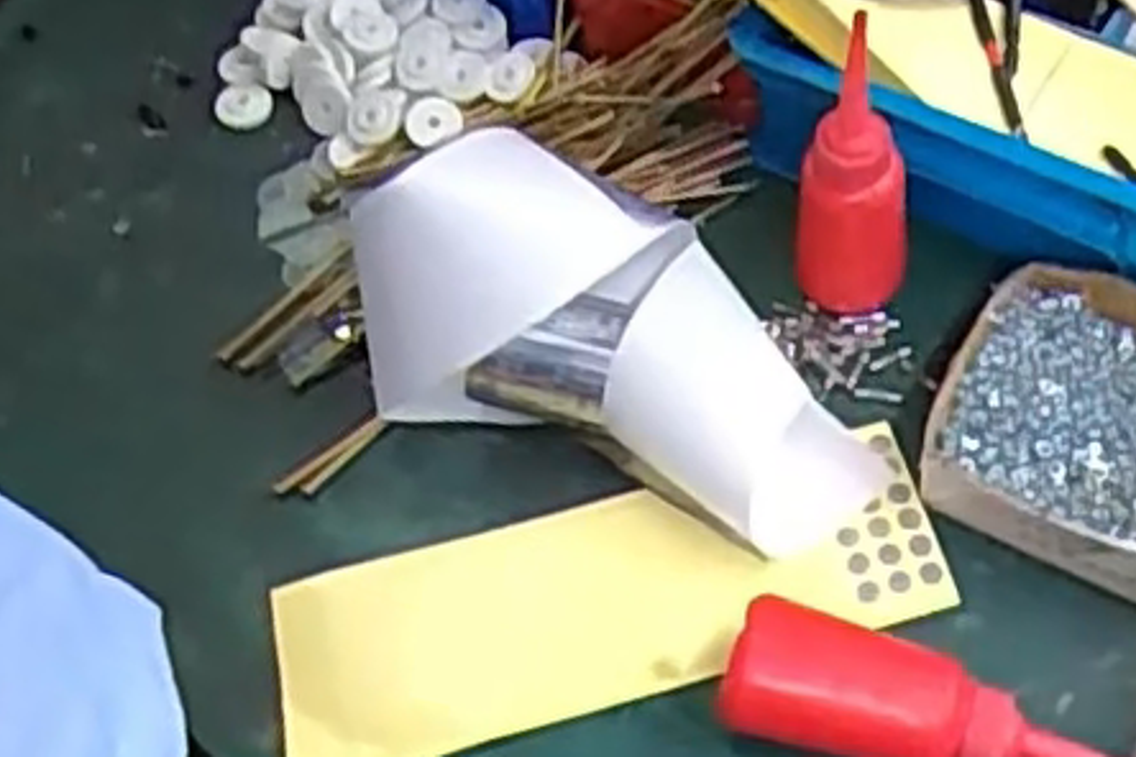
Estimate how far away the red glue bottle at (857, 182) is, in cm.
63.5
